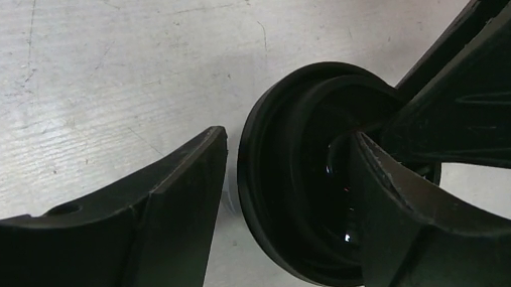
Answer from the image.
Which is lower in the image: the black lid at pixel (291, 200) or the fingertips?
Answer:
In the image, the black lid at pixel (291, 200) appears lower than the fingertips.
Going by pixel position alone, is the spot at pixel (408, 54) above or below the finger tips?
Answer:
The spot at pixel (408, 54) appears above the finger tips in the picture.
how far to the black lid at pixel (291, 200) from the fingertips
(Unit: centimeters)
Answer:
Around 2.3 cm, I'd say.
